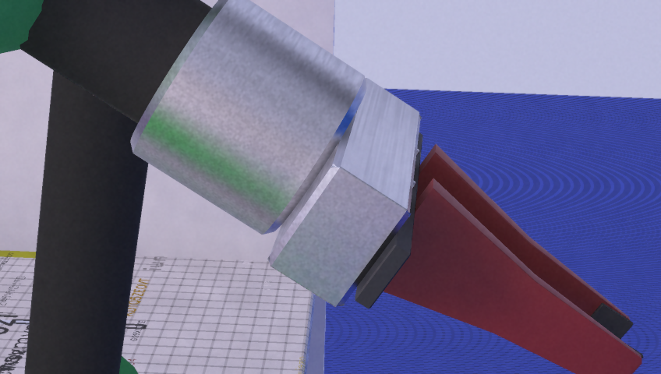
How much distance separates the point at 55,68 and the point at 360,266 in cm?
12.7

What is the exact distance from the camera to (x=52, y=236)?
0.52m

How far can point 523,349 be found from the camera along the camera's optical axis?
8.245 feet

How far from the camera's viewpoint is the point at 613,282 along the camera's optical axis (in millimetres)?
2889

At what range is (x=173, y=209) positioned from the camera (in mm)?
1128

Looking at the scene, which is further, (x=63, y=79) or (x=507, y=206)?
(x=507, y=206)

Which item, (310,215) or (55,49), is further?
(55,49)

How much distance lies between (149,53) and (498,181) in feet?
10.97

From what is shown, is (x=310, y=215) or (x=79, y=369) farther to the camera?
(x=79, y=369)

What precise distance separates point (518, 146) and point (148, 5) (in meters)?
3.75

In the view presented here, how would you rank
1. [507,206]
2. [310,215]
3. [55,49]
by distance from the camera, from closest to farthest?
[310,215], [55,49], [507,206]

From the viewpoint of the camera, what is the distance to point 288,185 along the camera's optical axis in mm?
360

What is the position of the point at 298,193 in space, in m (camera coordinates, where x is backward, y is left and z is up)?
(-0.362, 0.010, -0.002)

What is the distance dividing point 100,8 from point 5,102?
78.0 centimetres

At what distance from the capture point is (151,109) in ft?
1.17

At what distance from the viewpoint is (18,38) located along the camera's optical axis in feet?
1.19

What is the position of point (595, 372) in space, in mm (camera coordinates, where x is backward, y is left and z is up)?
(-391, -95, -66)

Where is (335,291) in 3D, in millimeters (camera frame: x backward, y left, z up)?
(-350, -2, -33)

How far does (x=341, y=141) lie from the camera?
36.0 centimetres

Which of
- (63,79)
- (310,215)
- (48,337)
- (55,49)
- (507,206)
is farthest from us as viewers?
(507,206)

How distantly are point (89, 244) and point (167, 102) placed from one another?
0.18m

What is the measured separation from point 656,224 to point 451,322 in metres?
0.99

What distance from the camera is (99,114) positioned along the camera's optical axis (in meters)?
0.49
